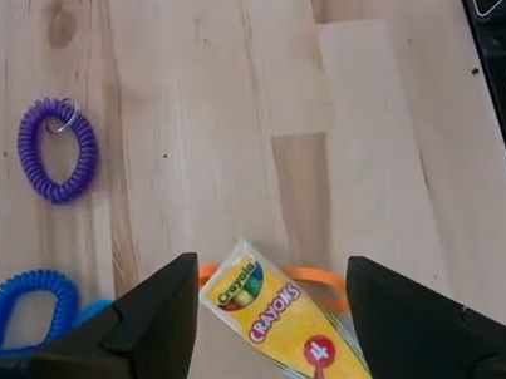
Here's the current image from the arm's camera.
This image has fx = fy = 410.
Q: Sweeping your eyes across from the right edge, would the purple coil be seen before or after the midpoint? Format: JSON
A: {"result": "after"}
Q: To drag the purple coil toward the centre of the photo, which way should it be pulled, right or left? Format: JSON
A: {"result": "right"}
